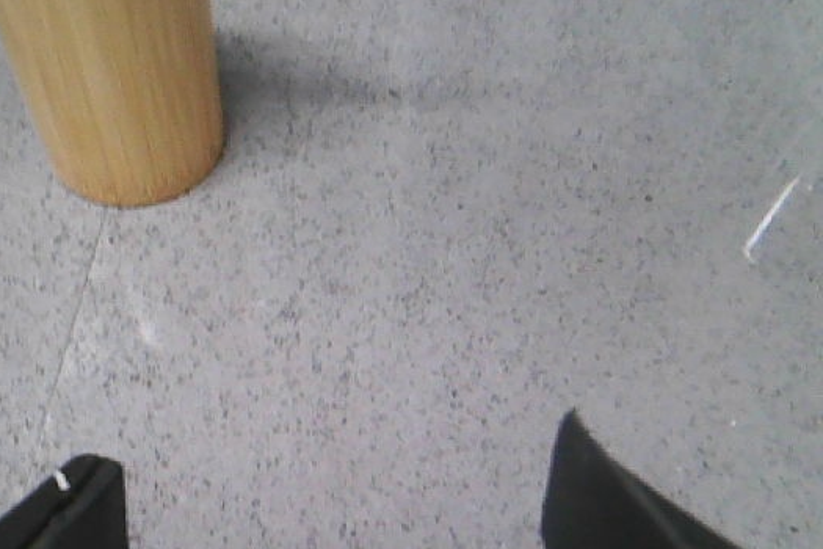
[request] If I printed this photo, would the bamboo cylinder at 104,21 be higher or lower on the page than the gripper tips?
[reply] higher
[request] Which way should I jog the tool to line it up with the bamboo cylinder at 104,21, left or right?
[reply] left
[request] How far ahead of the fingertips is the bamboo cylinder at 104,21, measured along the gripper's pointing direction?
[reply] roughly 7.0 inches
